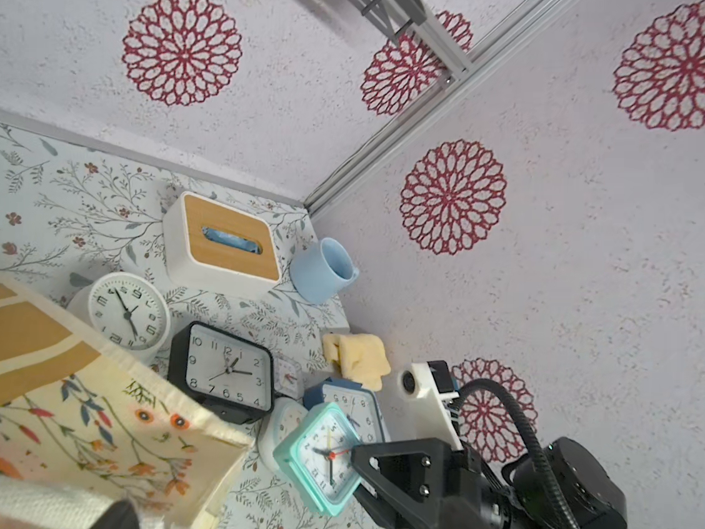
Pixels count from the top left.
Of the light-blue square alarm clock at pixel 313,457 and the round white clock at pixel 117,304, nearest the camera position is the light-blue square alarm clock.
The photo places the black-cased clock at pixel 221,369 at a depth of 56.4 cm.
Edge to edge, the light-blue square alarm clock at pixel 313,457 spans 6.5 cm.
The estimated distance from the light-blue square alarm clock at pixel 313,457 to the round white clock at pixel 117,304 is 29.8 cm.
